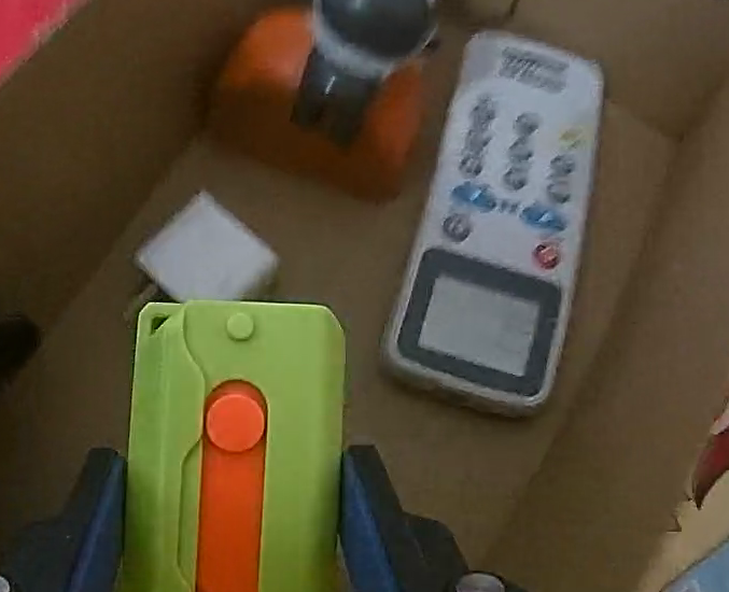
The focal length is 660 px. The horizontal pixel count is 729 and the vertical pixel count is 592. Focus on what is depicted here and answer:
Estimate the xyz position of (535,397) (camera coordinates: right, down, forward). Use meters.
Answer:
(0.055, 0.032, 0.202)

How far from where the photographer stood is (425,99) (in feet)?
0.801

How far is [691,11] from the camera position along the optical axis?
0.197 metres

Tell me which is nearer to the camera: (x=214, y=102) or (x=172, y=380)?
(x=172, y=380)

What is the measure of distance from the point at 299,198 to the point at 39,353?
108mm

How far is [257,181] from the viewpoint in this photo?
0.766 feet

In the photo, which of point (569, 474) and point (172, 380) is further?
point (569, 474)

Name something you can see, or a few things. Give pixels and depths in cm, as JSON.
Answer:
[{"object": "remote", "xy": [500, 227], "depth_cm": 21.7}, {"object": "green utility knife", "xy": [229, 487], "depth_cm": 10.9}, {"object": "charger plug", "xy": [210, 262], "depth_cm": 20.6}]

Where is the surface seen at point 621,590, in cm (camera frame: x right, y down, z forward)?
(5.5, 5.8, 11.6)

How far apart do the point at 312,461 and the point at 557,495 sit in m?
0.098

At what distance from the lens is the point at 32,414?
200mm

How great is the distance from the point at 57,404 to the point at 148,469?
4.56 inches

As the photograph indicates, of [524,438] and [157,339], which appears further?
[524,438]

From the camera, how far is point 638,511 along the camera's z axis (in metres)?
0.130

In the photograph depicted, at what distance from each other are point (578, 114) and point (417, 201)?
0.233 ft

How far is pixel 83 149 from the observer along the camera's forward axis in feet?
0.582

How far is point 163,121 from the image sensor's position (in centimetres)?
21.0

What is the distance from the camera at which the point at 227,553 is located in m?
0.107
